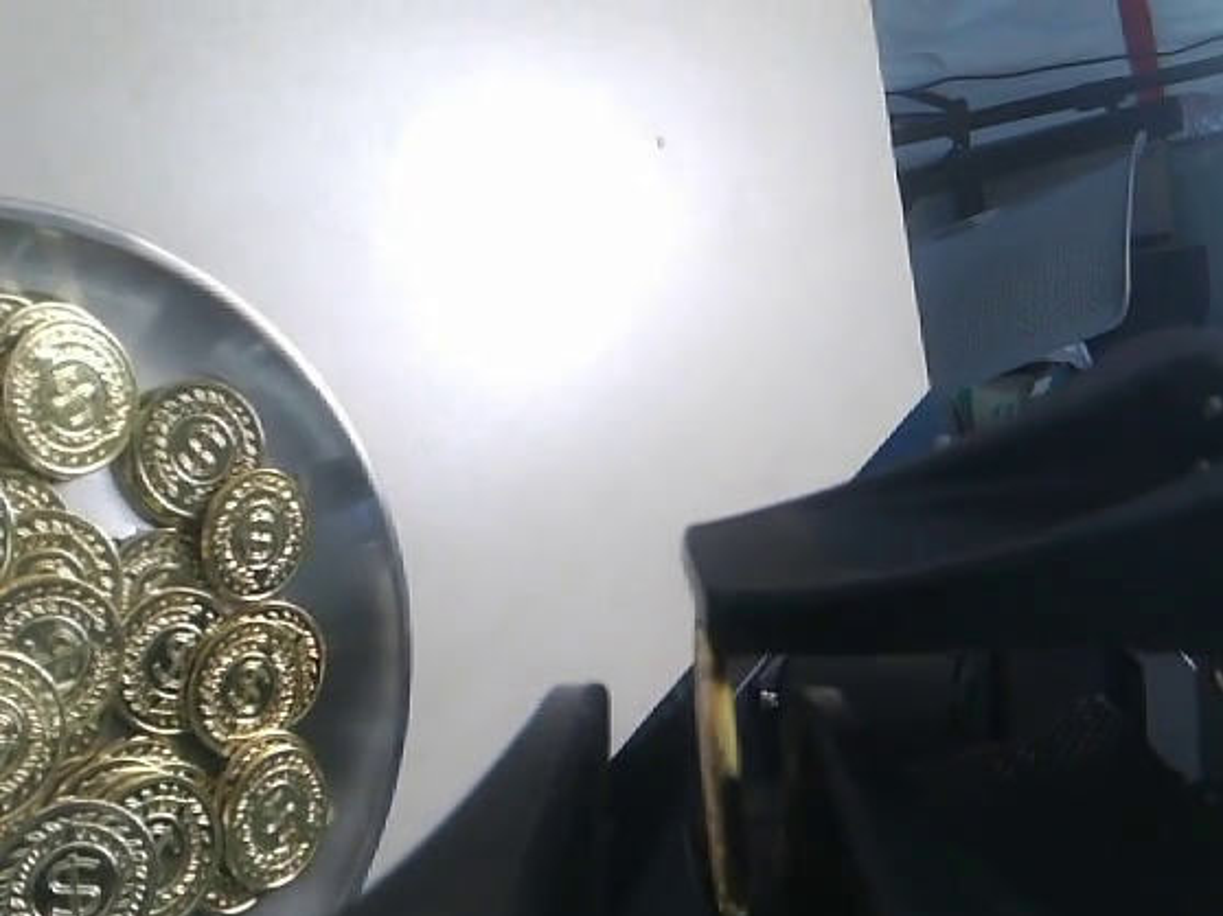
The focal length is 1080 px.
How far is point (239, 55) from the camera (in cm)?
29.2
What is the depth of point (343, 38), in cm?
32.6
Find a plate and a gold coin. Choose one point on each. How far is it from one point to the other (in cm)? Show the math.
Plate: at (183, 327), depth ≈ 26.6 cm
Gold coin: at (255, 524), depth ≈ 28.4 cm
Offset across the image ≈ 5.0 cm
Depth offset = 28.4 − 26.6 = 1.8 cm
Distance = √(offset across the image² + depth offset²) = √(5.0² + 1.8²) = 5.3 cm
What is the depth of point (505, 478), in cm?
37.9
